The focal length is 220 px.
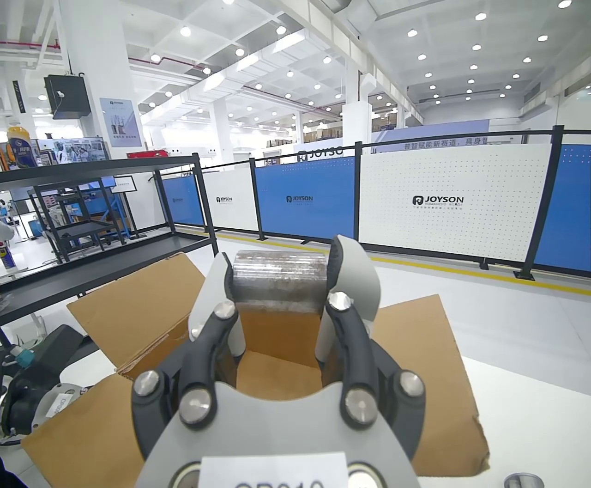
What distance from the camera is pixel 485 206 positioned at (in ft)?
6.086

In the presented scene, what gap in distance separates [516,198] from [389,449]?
2.557 meters

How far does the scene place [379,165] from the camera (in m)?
2.248

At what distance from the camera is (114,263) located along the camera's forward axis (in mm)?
769

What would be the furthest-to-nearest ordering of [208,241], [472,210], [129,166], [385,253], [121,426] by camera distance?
[385,253]
[472,210]
[208,241]
[129,166]
[121,426]

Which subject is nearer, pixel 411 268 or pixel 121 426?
pixel 121 426

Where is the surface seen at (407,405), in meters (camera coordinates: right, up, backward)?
(0.035, -0.047, -0.063)

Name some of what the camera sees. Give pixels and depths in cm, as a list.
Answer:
- dull metal cylinder [279, 281]: 10.9 cm

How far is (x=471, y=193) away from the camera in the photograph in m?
1.890

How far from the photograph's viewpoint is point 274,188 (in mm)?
3071

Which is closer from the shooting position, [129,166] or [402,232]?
[129,166]

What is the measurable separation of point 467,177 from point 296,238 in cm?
204.6

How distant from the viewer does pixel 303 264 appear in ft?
0.368

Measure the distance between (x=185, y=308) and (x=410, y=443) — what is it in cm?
42.3

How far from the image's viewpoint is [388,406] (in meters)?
0.066

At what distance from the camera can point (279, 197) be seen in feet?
10.134

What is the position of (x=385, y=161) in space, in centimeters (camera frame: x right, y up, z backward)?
(98.8, 83.5, -220.9)

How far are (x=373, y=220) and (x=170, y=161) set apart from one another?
7.115 feet
